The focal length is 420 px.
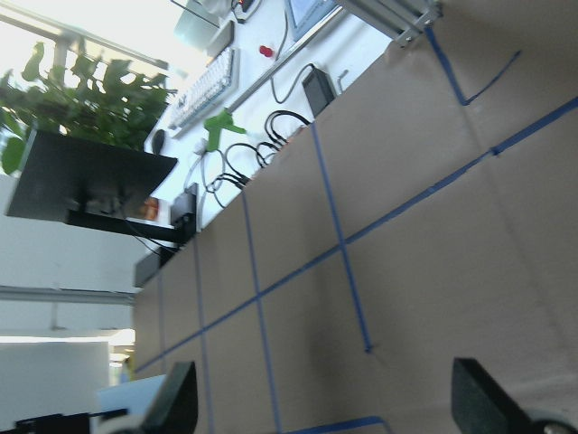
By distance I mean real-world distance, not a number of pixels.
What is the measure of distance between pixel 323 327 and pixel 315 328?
0.77 inches

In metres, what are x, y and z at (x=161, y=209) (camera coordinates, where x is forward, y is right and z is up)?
(1.498, -0.462, 0.028)

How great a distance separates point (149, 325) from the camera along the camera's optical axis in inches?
48.19

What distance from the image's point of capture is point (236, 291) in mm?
863

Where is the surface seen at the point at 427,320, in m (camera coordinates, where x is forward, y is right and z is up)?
(0.502, 0.163, -0.123)

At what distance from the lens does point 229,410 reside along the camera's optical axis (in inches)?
32.23

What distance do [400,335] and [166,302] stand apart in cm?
78.9

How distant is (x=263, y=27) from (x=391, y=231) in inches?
29.95

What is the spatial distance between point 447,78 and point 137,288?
3.915ft

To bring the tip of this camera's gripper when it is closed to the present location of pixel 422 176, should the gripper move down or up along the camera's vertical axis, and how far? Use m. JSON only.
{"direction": "up", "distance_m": 0.109}

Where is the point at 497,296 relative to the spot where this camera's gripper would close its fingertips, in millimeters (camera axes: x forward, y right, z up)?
(281, 205, -25)

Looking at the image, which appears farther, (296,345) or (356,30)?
(356,30)

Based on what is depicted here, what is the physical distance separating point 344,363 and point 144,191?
2.540 ft

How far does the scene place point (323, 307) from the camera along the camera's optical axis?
648mm

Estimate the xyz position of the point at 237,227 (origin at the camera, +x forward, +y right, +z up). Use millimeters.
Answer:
(898, -115, -22)

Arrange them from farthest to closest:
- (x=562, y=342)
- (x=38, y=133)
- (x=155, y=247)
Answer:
(x=155, y=247), (x=38, y=133), (x=562, y=342)

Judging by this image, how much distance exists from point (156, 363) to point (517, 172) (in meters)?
1.025

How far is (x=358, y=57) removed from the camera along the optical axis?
2.578ft

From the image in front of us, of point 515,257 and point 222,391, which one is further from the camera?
point 222,391

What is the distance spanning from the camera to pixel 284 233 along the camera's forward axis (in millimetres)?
757

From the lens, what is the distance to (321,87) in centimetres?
81.7

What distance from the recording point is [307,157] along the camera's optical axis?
0.739m

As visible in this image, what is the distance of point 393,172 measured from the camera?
1.898 feet

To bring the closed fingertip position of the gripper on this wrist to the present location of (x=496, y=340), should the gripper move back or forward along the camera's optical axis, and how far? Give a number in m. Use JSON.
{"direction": "forward", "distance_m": 0.275}

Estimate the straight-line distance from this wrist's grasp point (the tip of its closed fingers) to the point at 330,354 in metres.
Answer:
0.487

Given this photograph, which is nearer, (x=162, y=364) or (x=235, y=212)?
(x=235, y=212)

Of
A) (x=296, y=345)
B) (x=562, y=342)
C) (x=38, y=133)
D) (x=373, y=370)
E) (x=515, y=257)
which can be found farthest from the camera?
(x=38, y=133)
